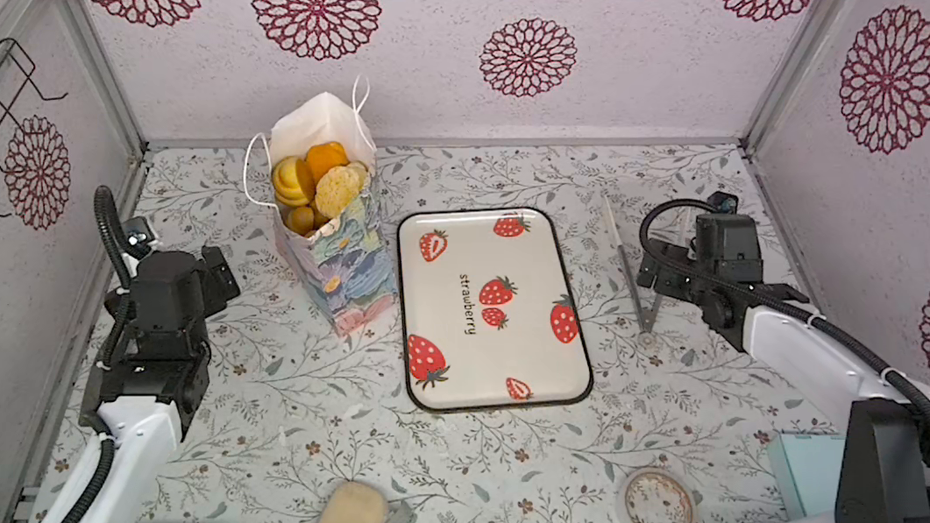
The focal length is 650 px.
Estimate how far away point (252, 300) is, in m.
1.03
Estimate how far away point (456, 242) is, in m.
1.10
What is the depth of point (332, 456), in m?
0.87
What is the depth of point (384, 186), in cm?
117.6
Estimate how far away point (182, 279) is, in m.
0.63
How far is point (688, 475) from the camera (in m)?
0.86
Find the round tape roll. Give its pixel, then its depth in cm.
(656, 508), 83.2 cm
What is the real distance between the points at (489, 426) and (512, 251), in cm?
29.8
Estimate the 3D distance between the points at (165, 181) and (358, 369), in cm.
52.3
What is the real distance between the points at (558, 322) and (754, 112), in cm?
60.1
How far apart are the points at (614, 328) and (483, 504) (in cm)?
33.5
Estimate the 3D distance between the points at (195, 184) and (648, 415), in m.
0.84
